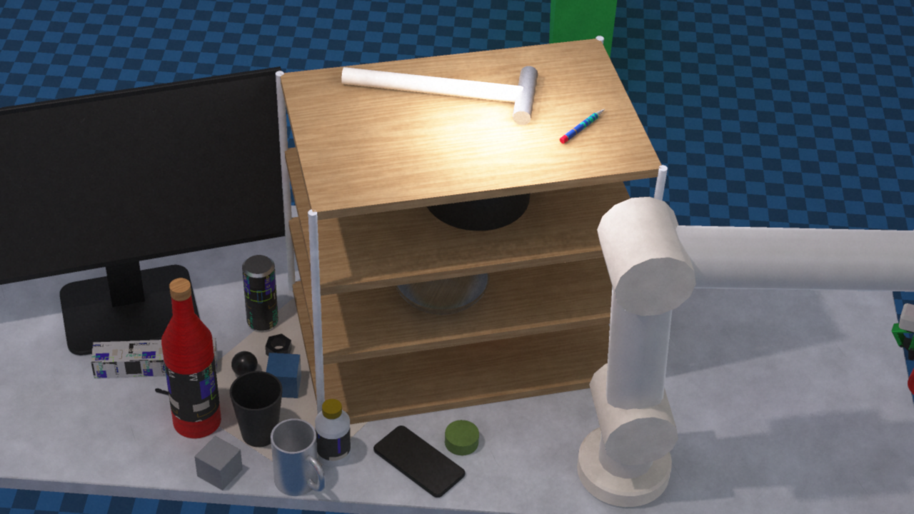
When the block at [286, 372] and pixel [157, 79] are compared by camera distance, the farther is pixel [157, 79].
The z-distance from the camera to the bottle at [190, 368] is 2.35 m.
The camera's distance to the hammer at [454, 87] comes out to 2.34 m.
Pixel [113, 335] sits 2.60 m from the camera.
